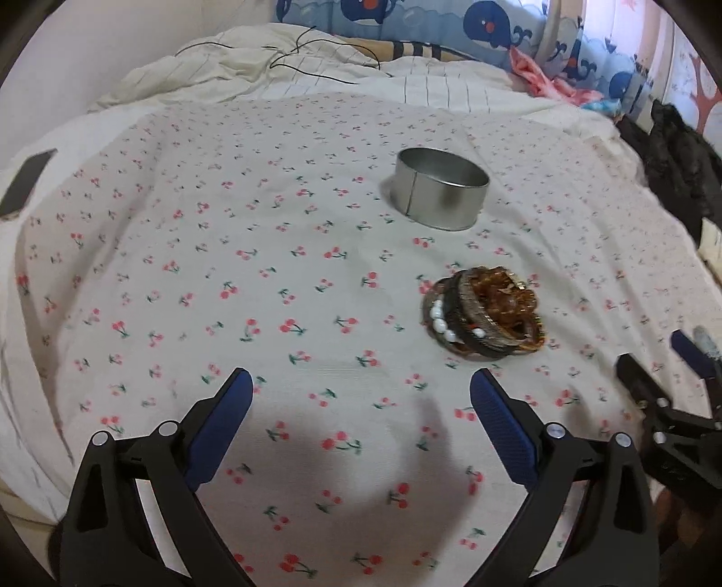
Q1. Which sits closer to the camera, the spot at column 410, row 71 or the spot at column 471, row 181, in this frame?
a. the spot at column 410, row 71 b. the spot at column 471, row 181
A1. b

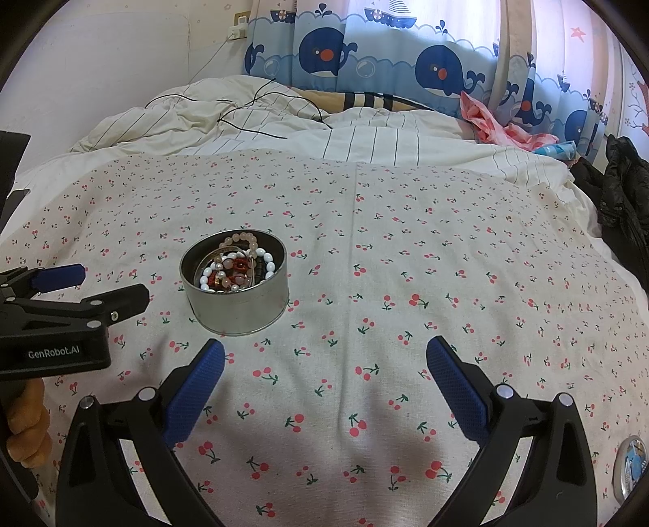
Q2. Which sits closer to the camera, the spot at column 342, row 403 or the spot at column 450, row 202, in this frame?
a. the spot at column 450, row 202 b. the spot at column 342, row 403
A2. b

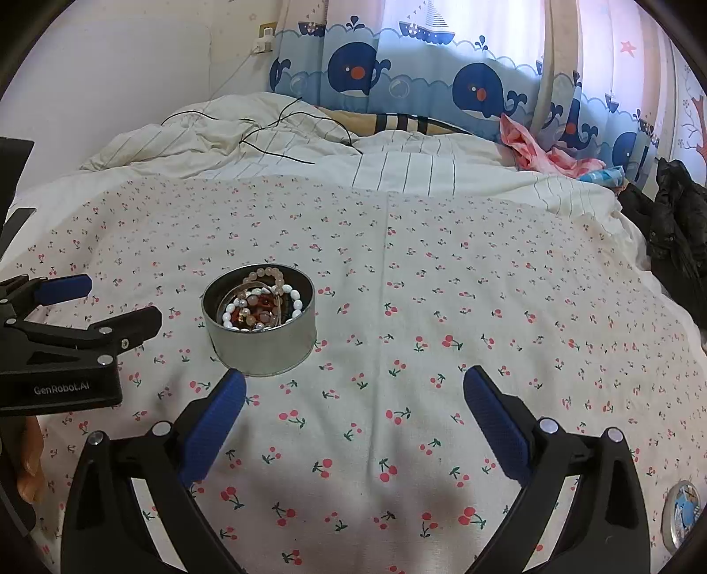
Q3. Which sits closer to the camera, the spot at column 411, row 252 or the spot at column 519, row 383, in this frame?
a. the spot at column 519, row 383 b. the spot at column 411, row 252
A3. a

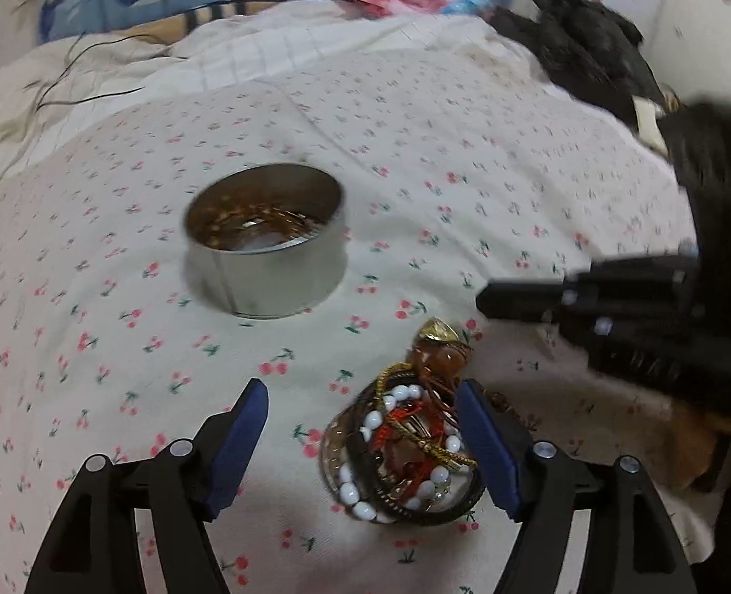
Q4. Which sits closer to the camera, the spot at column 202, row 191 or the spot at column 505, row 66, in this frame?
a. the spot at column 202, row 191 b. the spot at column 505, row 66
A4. a

